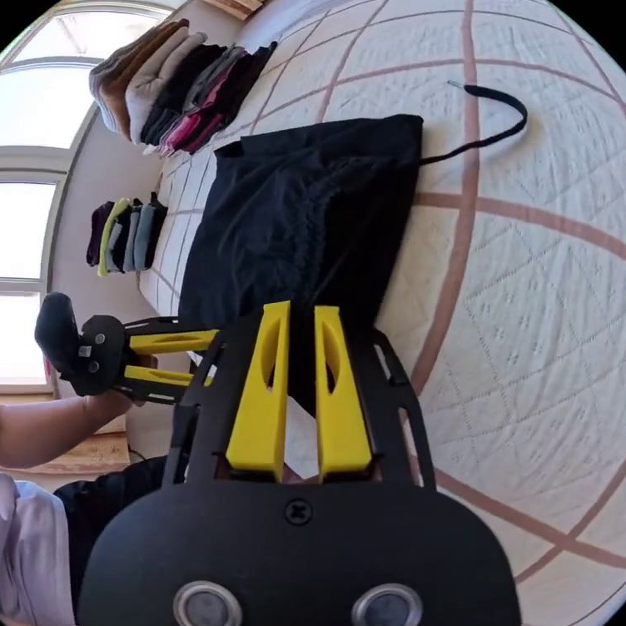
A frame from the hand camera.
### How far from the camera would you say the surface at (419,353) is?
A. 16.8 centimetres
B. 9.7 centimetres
A. 16.8 centimetres

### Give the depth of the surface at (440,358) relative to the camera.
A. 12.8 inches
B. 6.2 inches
B. 6.2 inches

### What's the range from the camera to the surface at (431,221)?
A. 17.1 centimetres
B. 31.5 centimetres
A. 17.1 centimetres

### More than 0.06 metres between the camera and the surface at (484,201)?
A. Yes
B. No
A. Yes

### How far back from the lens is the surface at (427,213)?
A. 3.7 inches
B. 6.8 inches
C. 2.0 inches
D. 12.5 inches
B. 6.8 inches

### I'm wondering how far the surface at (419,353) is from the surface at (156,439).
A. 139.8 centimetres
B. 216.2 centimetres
B. 216.2 centimetres

